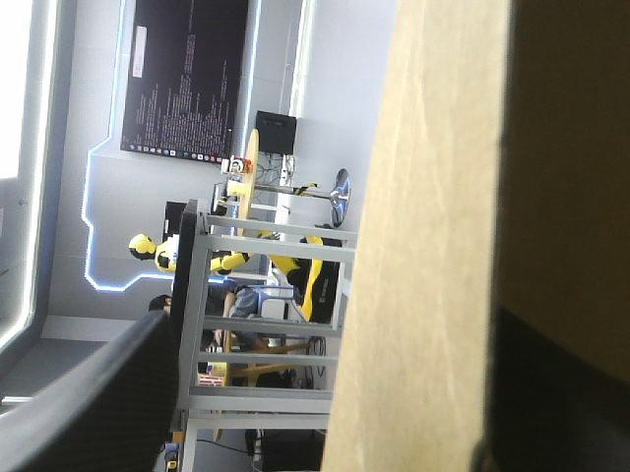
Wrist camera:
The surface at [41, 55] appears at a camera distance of 597 cm.
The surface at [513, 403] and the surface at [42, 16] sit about 712 cm from each other.
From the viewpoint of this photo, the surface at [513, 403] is 9 cm away.
